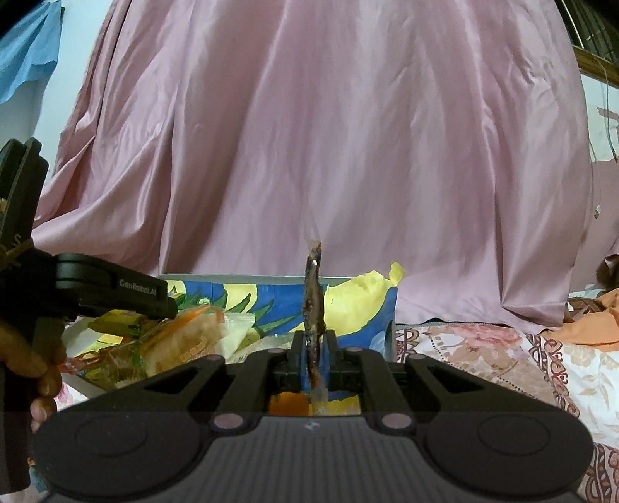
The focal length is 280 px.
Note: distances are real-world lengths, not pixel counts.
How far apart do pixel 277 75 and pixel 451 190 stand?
0.380 m

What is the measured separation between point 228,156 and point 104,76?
35.1cm

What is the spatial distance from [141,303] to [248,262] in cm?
34.2

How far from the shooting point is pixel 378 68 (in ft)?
1.131

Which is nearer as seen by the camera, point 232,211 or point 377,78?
point 377,78

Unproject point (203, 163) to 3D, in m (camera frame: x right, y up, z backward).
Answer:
(-0.186, 0.178, -0.438)

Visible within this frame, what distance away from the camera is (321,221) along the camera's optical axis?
17.49 inches

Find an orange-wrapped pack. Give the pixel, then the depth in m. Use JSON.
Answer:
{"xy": [181, 341], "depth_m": 0.197}

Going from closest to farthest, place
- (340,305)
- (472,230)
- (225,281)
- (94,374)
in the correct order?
(94,374)
(340,305)
(225,281)
(472,230)

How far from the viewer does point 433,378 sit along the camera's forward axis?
7.3cm

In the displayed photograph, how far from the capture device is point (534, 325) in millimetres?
344

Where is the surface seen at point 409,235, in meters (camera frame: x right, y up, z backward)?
(0.157, 0.055, -0.446)

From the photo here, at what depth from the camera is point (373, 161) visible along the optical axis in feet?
1.315

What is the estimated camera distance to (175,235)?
1.461 ft

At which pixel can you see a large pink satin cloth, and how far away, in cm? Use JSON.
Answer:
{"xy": [310, 136], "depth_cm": 42.0}

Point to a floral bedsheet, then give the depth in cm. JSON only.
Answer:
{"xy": [484, 348], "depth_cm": 21.7}

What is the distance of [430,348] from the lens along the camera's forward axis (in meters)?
0.233

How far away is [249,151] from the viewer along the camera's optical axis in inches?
19.35

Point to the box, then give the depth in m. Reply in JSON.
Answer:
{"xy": [360, 310], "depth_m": 0.314}

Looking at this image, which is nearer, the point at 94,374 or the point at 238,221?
the point at 94,374

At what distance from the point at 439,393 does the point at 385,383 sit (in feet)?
0.050
